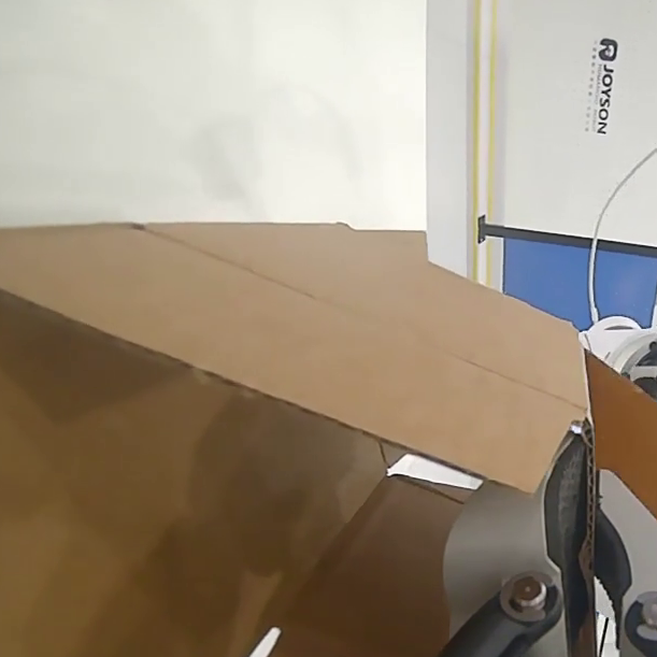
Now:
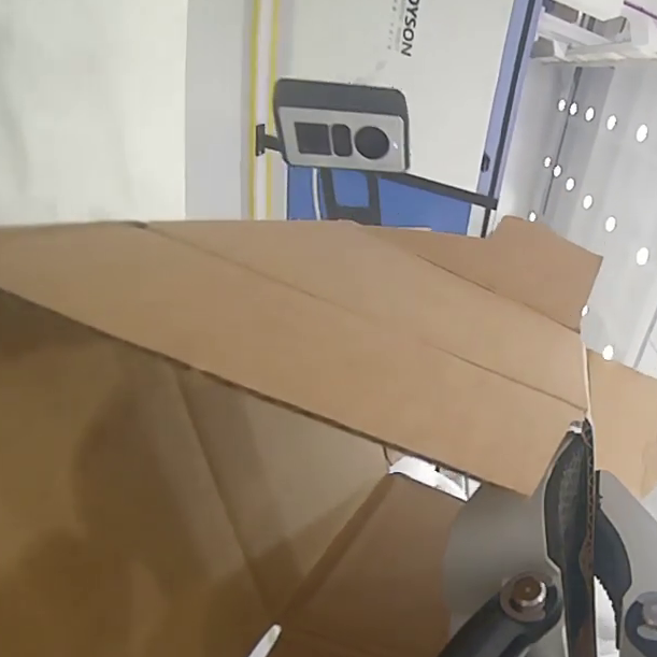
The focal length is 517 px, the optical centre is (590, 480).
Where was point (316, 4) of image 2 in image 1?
[523, 104]
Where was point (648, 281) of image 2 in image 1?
out of view
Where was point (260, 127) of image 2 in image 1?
[482, 218]
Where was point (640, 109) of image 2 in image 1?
out of view
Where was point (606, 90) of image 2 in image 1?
out of view
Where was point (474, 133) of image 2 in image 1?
out of view
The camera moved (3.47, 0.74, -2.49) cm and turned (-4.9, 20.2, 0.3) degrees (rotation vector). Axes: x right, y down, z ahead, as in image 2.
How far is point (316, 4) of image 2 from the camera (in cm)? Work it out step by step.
In image 1: (523, 104)
Lens distortion: too large to triangulate
Depth by eye: about 207.6 cm
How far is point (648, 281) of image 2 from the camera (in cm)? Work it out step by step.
In image 1: out of view, so can't triangulate
Depth by eye: about 650.7 cm
